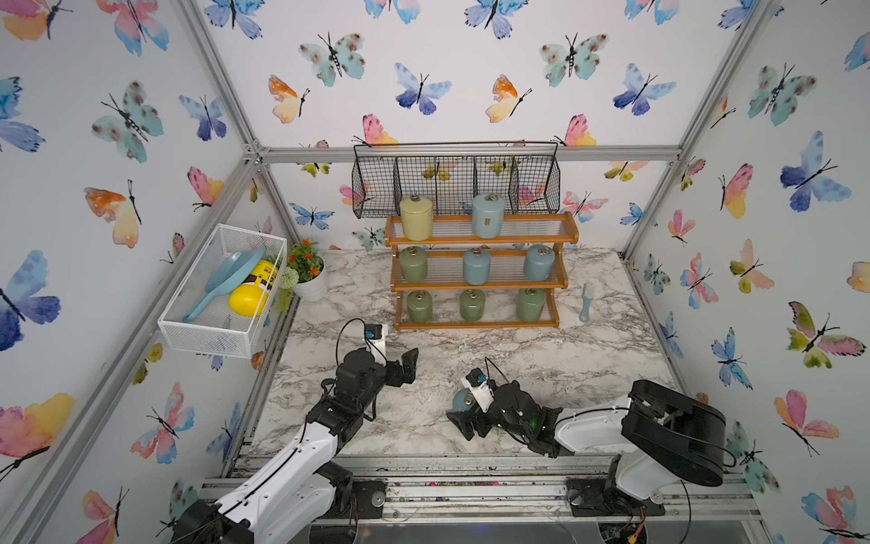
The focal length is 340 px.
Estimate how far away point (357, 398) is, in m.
0.625
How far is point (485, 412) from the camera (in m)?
0.757
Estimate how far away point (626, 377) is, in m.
0.941
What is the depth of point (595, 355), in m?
0.992
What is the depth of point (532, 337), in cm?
102.1
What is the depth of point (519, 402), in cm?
65.2
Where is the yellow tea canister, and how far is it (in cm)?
(417, 211), 81.1 cm
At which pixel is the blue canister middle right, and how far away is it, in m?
(538, 261), 0.916 m
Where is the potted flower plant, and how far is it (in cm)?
(305, 275), 103.3 cm
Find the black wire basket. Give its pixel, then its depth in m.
(526, 175), 0.989 m
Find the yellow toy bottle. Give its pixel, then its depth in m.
(251, 297), 0.710 m
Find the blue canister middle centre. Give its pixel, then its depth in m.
(476, 260), 0.914 m
